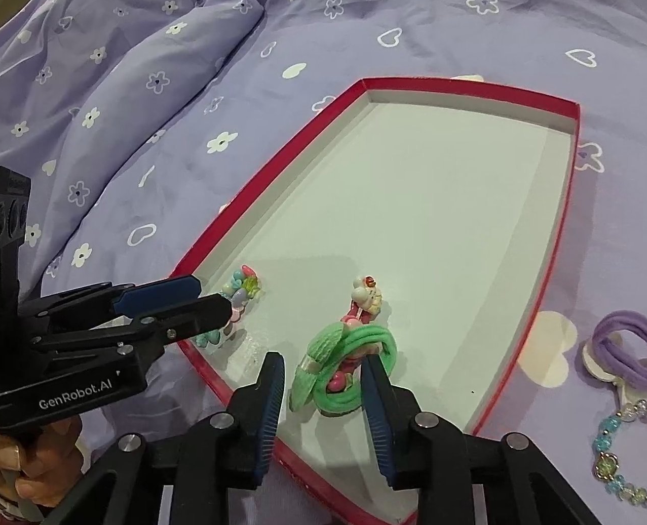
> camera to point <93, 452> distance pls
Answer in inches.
The camera is 5.8 inches from point <93, 452>.
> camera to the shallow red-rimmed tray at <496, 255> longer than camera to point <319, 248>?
Nope.
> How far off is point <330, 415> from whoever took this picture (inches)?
5.3 inches or so.
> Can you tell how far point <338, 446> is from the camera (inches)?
4.9 inches or so.
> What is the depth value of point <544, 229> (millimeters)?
Around 145 millimeters.
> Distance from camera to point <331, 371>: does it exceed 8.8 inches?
Nope.
